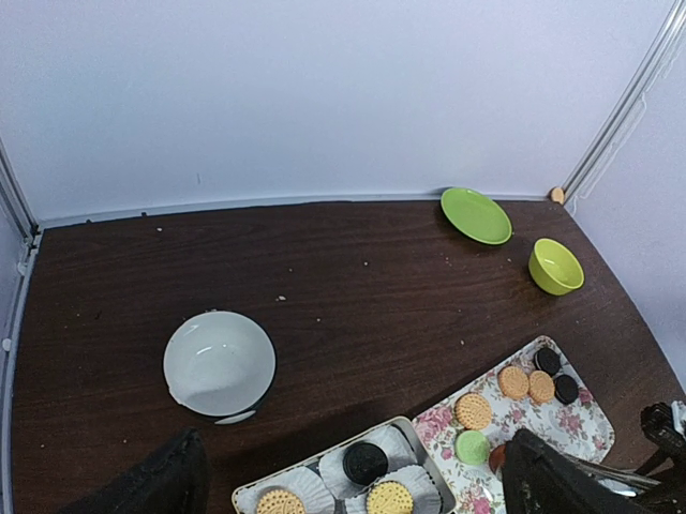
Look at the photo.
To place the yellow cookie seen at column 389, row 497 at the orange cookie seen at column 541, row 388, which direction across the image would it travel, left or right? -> Right
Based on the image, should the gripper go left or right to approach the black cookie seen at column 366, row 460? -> Right
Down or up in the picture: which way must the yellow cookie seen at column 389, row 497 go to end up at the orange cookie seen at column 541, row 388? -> Up
